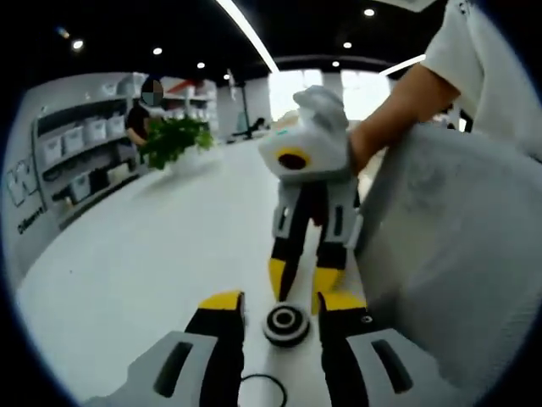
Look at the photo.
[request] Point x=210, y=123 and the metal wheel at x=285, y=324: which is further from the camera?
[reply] point x=210, y=123
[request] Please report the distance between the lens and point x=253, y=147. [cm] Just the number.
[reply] 124.9
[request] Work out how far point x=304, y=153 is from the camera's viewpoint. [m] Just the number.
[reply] 0.134
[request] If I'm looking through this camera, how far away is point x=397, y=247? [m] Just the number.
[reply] 0.185
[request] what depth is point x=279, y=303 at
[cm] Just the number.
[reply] 15.4
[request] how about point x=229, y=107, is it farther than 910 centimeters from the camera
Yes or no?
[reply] No.
